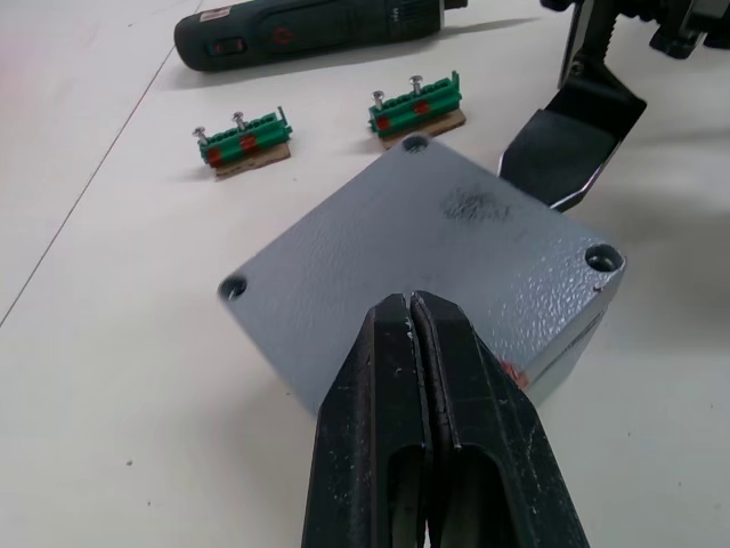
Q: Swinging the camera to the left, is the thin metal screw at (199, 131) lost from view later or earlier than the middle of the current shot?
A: later
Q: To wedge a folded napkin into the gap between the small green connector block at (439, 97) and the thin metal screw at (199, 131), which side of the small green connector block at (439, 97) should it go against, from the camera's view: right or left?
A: left
